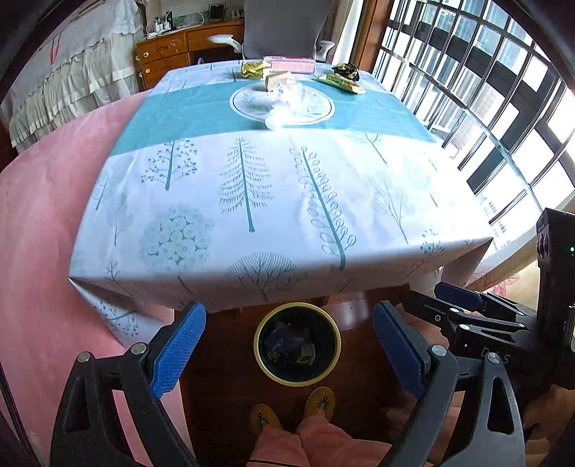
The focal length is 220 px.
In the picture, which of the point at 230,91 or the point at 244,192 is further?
the point at 230,91

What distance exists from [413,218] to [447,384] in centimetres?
24.6

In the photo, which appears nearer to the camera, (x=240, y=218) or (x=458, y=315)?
(x=458, y=315)

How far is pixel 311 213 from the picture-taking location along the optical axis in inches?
9.42

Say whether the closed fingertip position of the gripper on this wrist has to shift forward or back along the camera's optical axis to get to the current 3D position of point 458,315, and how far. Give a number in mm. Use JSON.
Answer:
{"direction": "back", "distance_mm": 27}

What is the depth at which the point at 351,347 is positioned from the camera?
783mm

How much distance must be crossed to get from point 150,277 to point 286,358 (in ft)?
2.070

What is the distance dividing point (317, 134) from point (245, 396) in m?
0.837

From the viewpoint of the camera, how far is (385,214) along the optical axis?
0.819ft

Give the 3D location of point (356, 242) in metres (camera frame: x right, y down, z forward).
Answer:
(0.074, 0.000, 0.228)

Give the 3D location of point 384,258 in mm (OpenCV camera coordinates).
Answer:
(110, 18, 231)

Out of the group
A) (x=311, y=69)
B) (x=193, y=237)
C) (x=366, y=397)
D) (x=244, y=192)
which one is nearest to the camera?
(x=193, y=237)

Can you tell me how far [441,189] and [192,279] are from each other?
380mm

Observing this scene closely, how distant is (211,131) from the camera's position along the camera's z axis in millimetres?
295

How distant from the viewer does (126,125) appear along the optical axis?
0.303 m

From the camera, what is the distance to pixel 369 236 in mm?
233

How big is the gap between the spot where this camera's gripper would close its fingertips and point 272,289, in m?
0.113

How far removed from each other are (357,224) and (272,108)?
0.861 ft

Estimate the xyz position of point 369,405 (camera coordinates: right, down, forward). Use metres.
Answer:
(0.337, 0.658, 0.668)

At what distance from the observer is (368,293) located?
0.895 metres

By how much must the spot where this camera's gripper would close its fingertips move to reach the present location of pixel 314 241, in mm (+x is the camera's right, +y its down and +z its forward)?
(28, -35, 93)

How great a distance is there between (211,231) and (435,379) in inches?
8.55

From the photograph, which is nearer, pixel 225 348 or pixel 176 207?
pixel 176 207

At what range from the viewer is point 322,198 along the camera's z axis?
25.0cm

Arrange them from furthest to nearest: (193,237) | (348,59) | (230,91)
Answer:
(348,59) > (230,91) > (193,237)

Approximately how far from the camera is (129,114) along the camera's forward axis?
54.9cm

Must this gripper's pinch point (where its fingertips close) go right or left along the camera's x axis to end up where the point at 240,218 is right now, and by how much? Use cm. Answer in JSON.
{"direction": "left", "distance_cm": 4.7}
